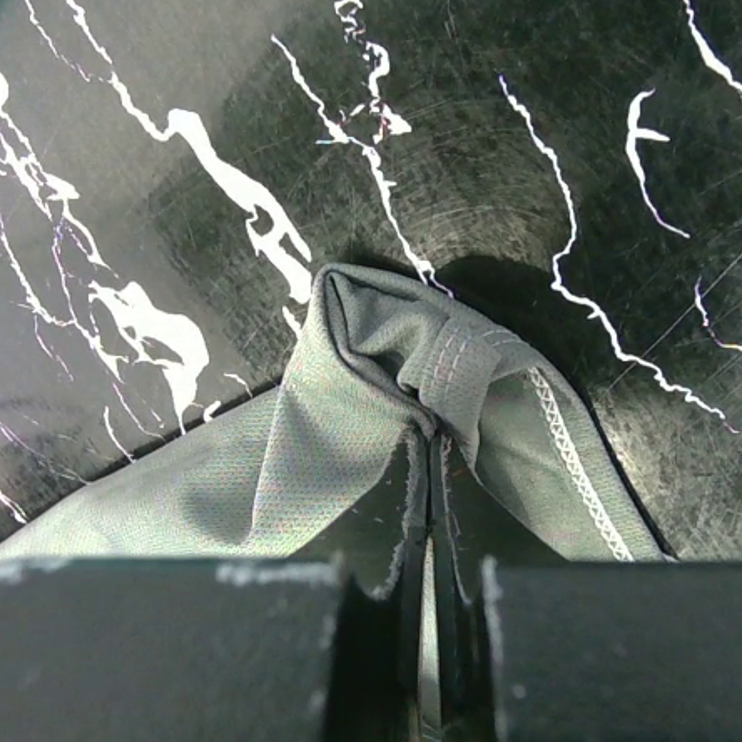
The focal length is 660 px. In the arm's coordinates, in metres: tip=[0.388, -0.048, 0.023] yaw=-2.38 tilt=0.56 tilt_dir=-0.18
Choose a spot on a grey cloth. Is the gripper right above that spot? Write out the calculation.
Grey cloth: at (393, 361)
Where the gripper would land: (448, 418)
Offset right in the picture ~ -0.013 m
Offset up in the picture ~ 0.015 m
Picture right, in the arm's axes = (cos(yaw), sin(yaw)) = (cos(-2.38), sin(-2.38)) = (-0.724, -0.690)
Picture up, in the arm's axes = (-sin(yaw), cos(yaw)) = (0.690, -0.724)
Move = offset right * picture right + offset up * picture up = -0.013 * (-0.724, -0.690) + 0.015 * (0.690, -0.724) = (0.020, -0.002) m
Target = tip + move = (0.388, -0.048) + (0.020, -0.002) = (0.408, -0.050) m
Distance to move = sqrt(0.020**2 + (-0.002)**2) = 0.02010 m
Lined up (within 0.02 m)? 0.02010 >= 0.02, so no
